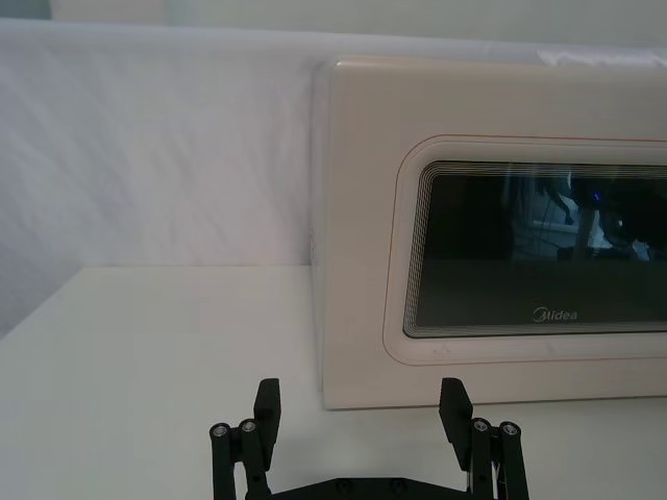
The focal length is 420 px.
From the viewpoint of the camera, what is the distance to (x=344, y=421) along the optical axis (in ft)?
1.033

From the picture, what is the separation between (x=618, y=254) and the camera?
0.923 ft

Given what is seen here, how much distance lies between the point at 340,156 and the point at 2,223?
1.652ft

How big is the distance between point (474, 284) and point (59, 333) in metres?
0.391

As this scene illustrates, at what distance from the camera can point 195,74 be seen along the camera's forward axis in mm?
470

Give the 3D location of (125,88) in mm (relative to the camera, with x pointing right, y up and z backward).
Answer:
(-242, 186, -469)

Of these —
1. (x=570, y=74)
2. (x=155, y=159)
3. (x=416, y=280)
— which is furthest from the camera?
(x=155, y=159)

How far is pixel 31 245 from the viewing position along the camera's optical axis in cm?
52.5

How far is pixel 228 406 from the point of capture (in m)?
0.329

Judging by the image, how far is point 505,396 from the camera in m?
0.316

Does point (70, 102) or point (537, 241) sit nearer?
point (537, 241)

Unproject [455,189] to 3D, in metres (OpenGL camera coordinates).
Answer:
(0.071, 0.037, -0.249)

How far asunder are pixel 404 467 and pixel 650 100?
0.885ft

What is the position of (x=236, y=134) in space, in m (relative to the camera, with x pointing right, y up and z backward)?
(-0.124, 0.141, -0.505)

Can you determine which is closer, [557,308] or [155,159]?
[557,308]

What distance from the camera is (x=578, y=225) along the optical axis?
270mm

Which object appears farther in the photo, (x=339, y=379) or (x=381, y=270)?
(x=339, y=379)

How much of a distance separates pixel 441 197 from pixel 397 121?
0.180 feet

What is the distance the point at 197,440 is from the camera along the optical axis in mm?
299

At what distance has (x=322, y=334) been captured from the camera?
0.952ft

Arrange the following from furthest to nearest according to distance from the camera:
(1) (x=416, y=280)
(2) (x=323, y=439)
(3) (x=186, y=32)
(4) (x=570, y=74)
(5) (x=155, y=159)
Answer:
(5) (x=155, y=159)
(3) (x=186, y=32)
(2) (x=323, y=439)
(1) (x=416, y=280)
(4) (x=570, y=74)

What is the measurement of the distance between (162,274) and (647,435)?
51.6cm

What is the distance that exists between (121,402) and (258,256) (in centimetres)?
27.7
